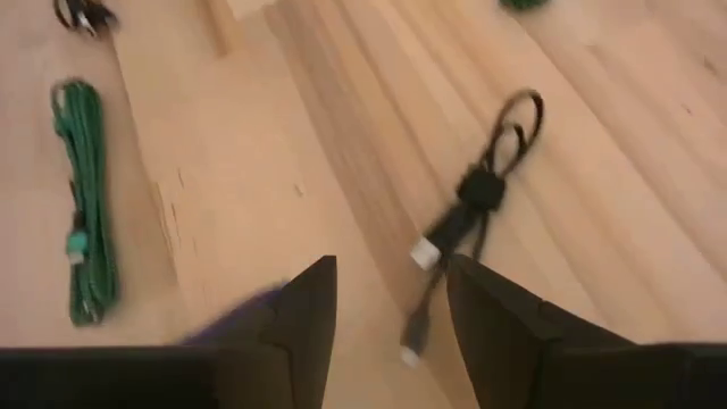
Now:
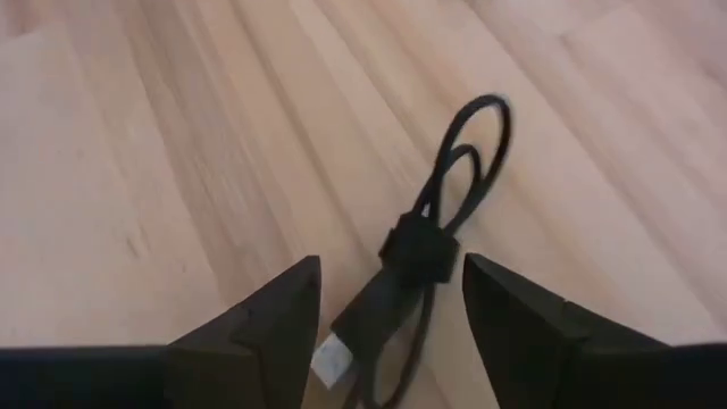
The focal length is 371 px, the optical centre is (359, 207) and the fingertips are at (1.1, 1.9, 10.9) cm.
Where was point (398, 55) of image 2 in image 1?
[467, 62]
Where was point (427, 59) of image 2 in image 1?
[488, 64]
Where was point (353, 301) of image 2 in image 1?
[433, 222]
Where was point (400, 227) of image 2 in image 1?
[468, 178]
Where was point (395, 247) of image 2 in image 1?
[465, 192]
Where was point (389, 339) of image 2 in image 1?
[460, 239]
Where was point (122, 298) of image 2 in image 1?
[294, 220]
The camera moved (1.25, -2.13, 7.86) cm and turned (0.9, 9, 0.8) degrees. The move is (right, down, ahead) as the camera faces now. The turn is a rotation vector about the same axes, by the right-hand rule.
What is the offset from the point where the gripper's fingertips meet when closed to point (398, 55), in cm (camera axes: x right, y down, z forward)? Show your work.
Same point in image 1: (467, 62)
Lens distortion: small
With the camera's turn undone = (467, 62) rotated by (-0.9, -9, -0.8) degrees = (404, 72)
Shift in y = 72 - 55 = 17 px
Pixels from centre = 72 - 207 = -135 px
Depth = (focal length × move down - pixels from centre × move ahead) / shift = (371 × (-2.13) - (-135) × 7.86) / 17 = (-790.23 - (-1061.1)) / 17 = 270.87 / 17 = 15.9 cm
Right of the camera = (x - centre x) × depth / focal length = (398 - 359) × 15.9 / 371 = 1.7 cm
Down from the camera = (y - centre y) × depth / focal length = (55 - 207) × 15.9 / 371 = -6.5 cm
Offset = (right, down, depth) - fingertips = (1.7, -6.5, 15.9) - (1.1, 1.9, 10.9) = (0.6, -8.4, 5.0) cm
Between the fingers? no
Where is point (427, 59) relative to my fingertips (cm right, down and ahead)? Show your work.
Same point in image 1: (488, 64)
Lens distortion: small
With the camera's turn undone = (488, 64) rotated by (-0.9, -9, -0.8) degrees = (423, 75)
Shift in y = 75 - 59 = 16 px
Pixels from centre = 75 - 207 = -132 px
Depth = (focal length × move down - pixels from centre × move ahead) / shift = (371 × (-2.13) - (-132) × 7.86) / 16 = (-790.23 - (-1037.52)) / 16 = 247.29 / 16 = 15.5 cm
Right of the camera = (x - centre x) × depth / focal length = (427 - 359) × 15.5 / 371 = 2.8 cm
Down from the camera = (y - centre y) × depth / focal length = (59 - 207) × 15.5 / 371 = -6.2 cm
Offset = (right, down, depth) - fingertips = (2.8, -6.2, 15.5) - (1.1, 1.9, 10.9) = (1.7, -8.1, 4.6) cm
Between the fingers? no
